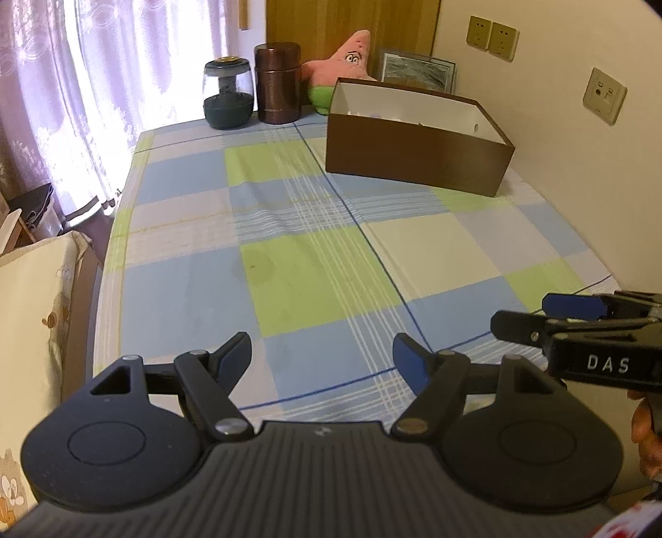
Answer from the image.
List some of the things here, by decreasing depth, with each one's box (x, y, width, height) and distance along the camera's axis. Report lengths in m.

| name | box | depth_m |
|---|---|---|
| picture frame | [377, 48, 79, 46] | 0.703 |
| pink starfish plush toy | [302, 30, 73, 85] | 0.647 |
| glass jar | [203, 56, 51, 74] | 0.599 |
| brown metal canister | [254, 42, 47, 82] | 0.576 |
| beige wall socket | [466, 16, 26, 34] | 0.542 |
| beige wall socket | [488, 22, 31, 39] | 0.492 |
| brown box | [326, 78, 189, 119] | 0.466 |
| bed | [94, 113, 523, 312] | 0.425 |

